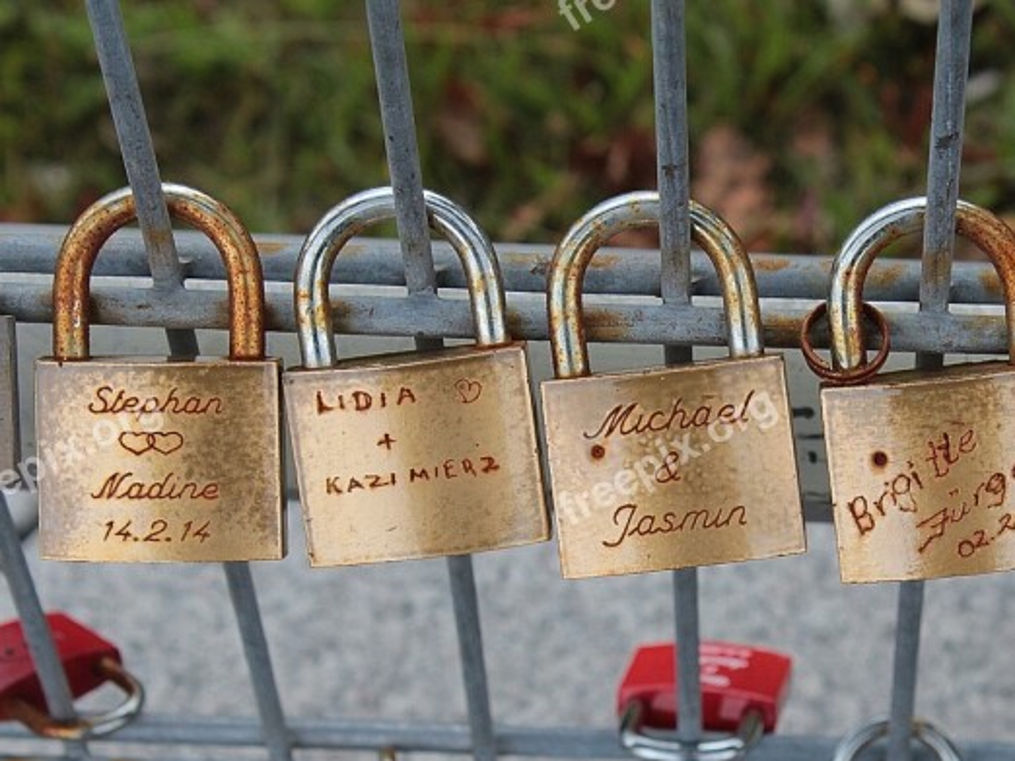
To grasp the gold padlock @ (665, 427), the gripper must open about 4.5 cm.
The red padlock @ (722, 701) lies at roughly 58.0 cm from the camera.
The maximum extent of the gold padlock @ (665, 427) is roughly 6.8 cm.
